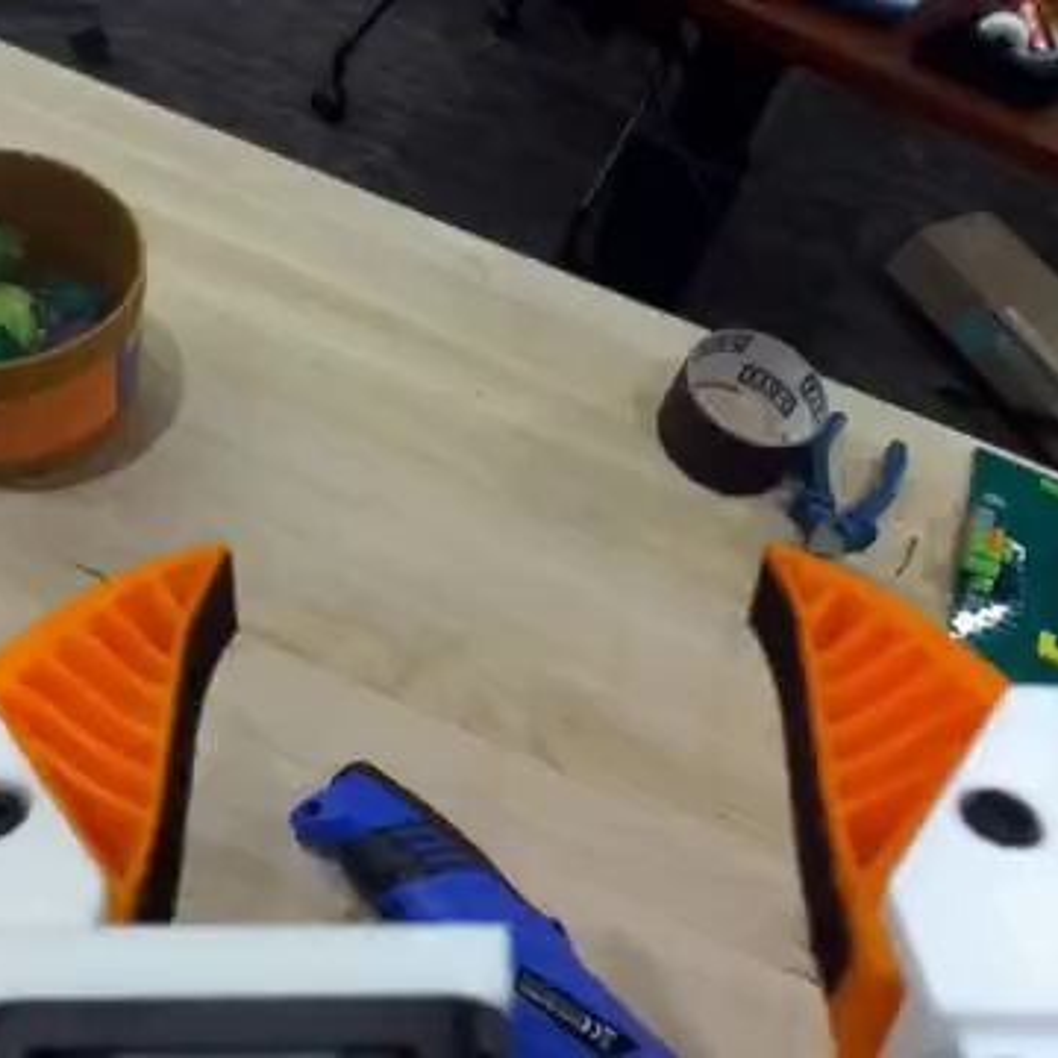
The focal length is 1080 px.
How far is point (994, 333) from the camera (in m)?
1.726
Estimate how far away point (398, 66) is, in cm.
208.8
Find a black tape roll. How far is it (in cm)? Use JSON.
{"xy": [742, 412], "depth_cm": 58.9}
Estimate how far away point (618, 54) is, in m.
2.234
